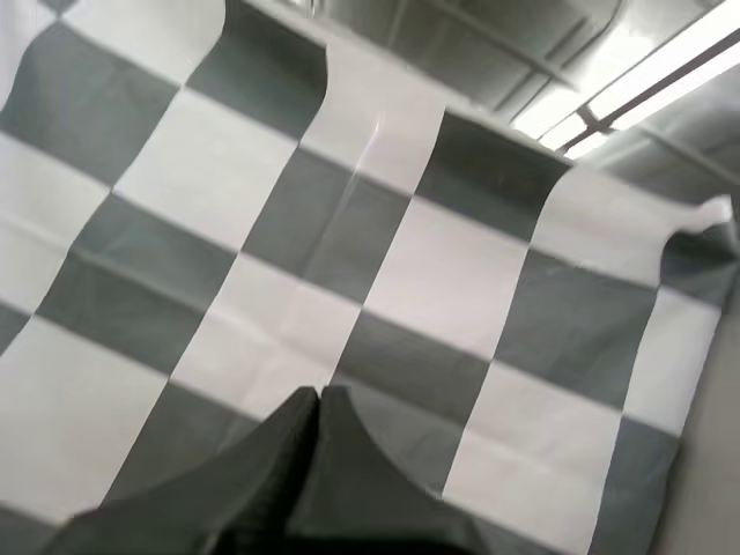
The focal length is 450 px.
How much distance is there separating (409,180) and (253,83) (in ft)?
0.741

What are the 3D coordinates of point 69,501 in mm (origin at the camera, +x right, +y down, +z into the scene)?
(-285, 206, 417)

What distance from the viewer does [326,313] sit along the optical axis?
497 mm

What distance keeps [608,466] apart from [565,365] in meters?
0.116

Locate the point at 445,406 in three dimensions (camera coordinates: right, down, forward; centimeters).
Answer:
(8.0, 13.6, 48.9)

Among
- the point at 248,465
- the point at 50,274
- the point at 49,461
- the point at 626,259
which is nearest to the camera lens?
the point at 248,465

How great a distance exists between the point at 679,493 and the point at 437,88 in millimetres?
557

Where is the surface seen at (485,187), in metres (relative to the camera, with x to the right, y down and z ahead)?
(0.141, -0.119, 0.564)

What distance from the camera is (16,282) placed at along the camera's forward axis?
0.454 meters

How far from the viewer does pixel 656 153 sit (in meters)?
0.659

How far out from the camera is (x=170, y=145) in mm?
514

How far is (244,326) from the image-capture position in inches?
19.14

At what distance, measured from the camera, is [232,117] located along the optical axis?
21.00 inches

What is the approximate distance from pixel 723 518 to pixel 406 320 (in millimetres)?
367

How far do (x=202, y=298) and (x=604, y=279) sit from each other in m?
0.470

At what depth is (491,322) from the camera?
52.0 centimetres

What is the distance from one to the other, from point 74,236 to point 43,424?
0.630ft

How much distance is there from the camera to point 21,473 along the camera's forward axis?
413mm

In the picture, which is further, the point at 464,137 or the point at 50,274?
the point at 464,137

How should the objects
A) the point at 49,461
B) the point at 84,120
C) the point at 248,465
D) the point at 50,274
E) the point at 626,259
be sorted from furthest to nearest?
the point at 626,259
the point at 84,120
the point at 50,274
the point at 49,461
the point at 248,465

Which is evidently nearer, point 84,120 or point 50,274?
point 50,274

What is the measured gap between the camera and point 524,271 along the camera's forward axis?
1.771ft

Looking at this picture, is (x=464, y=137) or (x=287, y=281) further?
(x=464, y=137)
